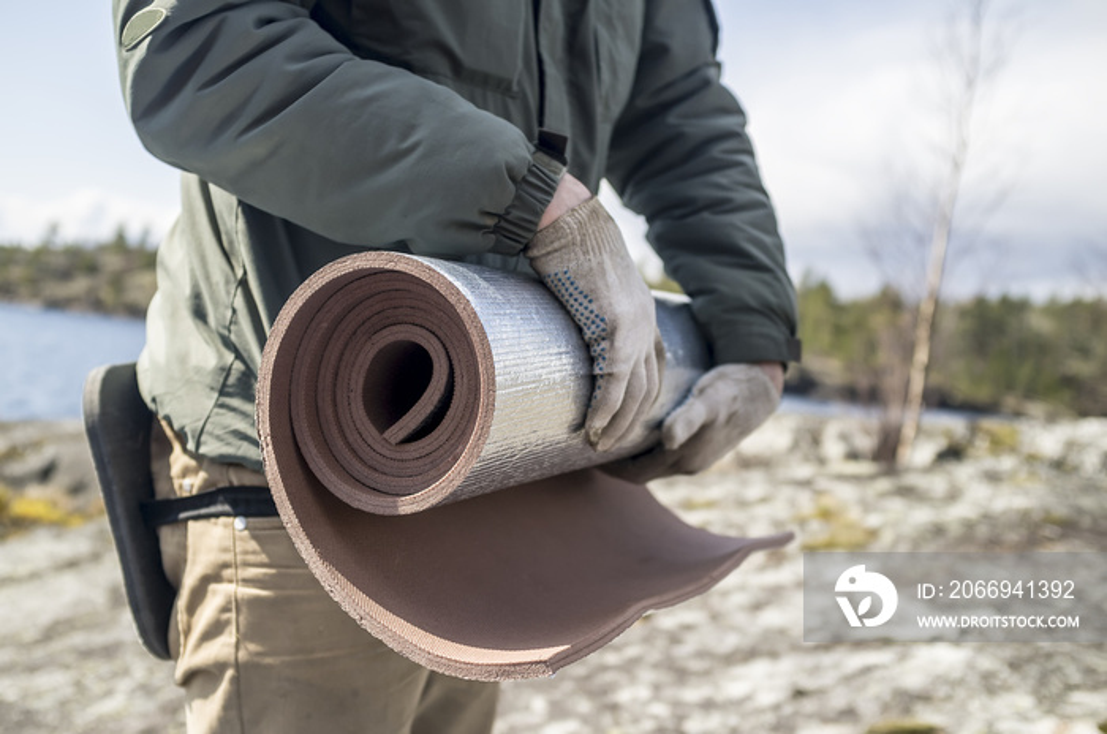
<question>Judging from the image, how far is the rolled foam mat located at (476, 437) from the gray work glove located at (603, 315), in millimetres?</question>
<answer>150 millimetres</answer>
